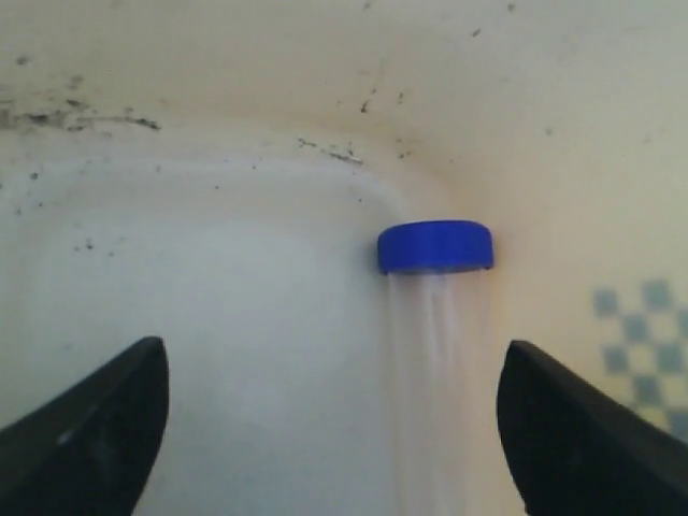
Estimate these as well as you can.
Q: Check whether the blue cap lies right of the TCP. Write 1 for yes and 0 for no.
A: 1
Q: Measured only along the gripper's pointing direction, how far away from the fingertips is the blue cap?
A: About 3.8 cm.
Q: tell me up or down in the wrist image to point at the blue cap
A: Up.
